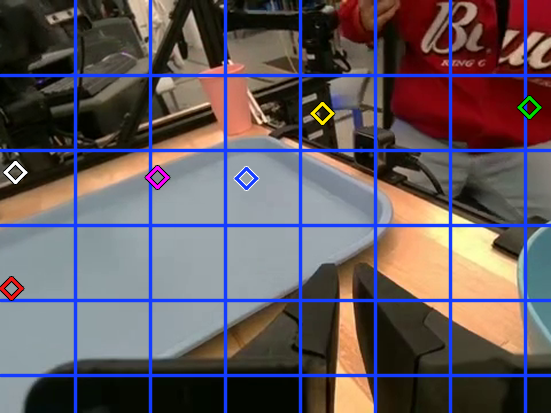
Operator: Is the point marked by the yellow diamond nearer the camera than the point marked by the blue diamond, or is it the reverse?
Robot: the point marked by the blue diamond
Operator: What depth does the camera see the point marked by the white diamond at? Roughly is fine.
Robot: 68cm
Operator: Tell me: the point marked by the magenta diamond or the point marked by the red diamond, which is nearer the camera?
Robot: the point marked by the red diamond
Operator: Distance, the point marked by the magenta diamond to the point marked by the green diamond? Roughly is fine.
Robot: 57cm
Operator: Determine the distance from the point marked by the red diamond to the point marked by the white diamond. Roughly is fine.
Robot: 35cm
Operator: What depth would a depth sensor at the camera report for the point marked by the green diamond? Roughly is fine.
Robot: 54cm
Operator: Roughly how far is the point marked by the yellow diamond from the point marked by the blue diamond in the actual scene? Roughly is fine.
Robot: 43cm
